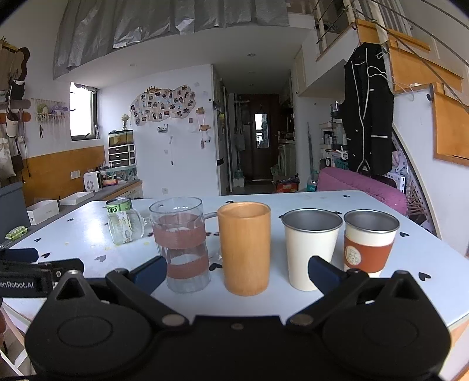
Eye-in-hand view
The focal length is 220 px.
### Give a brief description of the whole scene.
Several drinking vessels stand on a pale table in a bright, white-walled room, with black gripper parts in the foreground. Behind them are a dark door, a window on the left, and various items hanging on the walls.

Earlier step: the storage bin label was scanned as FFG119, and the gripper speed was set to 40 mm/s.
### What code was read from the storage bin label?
The storage bin label was read as FFG119.

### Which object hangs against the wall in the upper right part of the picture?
A black garment

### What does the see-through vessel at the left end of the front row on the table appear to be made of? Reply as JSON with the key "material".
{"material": "clear glass or plastic"}

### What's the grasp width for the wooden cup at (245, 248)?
6.5 cm.

